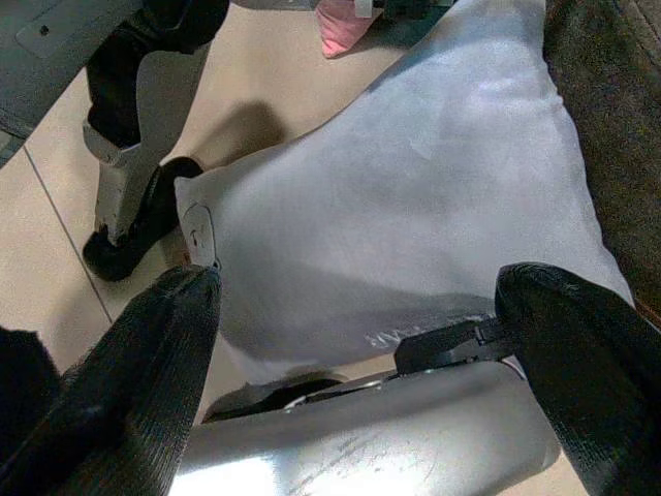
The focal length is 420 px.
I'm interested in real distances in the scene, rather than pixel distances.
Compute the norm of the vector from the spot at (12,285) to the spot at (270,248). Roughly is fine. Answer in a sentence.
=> The 3D distance between the spot at (12,285) and the spot at (270,248) comes to 48 centimeters.
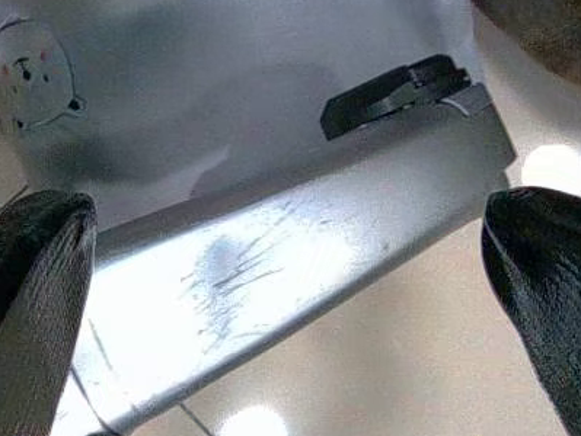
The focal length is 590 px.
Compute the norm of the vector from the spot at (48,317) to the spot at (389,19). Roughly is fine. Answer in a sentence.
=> The 3D distance between the spot at (48,317) and the spot at (389,19) comes to 39 centimeters.
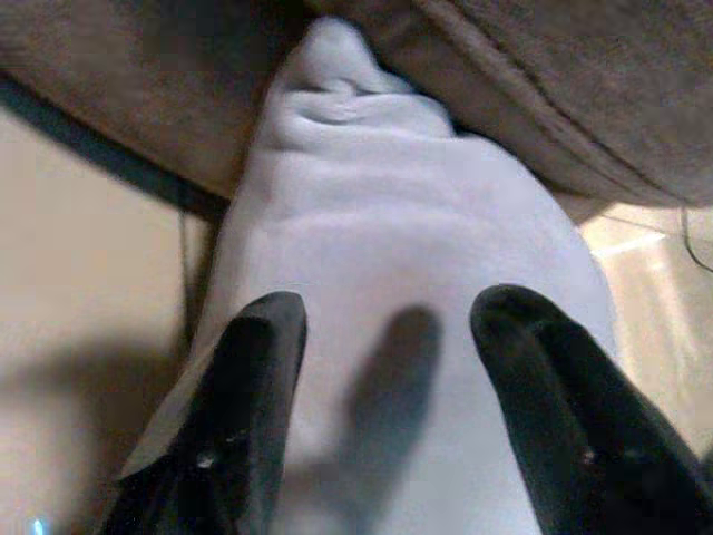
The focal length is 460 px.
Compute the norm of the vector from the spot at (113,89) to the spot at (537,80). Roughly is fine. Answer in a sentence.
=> The 3D distance between the spot at (113,89) and the spot at (537,80) comes to 16 centimeters.
